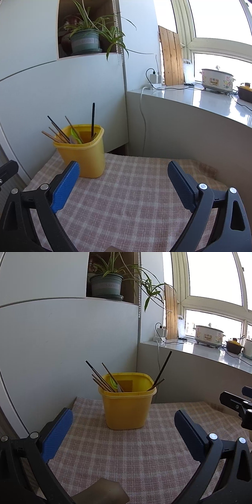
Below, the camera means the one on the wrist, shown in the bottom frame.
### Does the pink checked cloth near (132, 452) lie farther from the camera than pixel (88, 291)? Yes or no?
no

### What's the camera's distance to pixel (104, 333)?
44.6 centimeters

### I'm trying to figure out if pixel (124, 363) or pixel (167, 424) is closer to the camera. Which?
pixel (167, 424)

